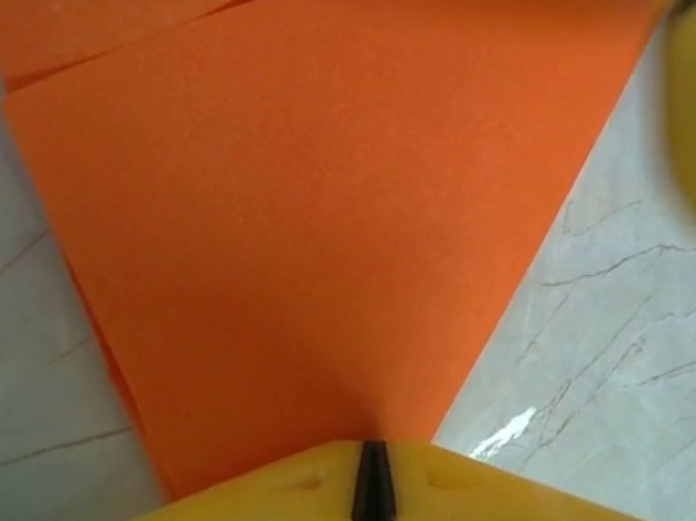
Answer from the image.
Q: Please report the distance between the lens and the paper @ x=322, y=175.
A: By my estimate, the paper @ x=322, y=175 is 8.0 cm from the camera.
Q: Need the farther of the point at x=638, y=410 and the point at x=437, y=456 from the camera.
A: Comparing how far the point at x=638, y=410 and the point at x=437, y=456 are from the camera, the farther is the point at x=638, y=410.
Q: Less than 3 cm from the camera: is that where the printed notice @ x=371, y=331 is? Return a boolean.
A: The camera can't see the printed notice from here.
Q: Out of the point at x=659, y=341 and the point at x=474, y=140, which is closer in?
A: Between the point at x=659, y=341 and the point at x=474, y=140, the one closer to the camera is the point at x=474, y=140.
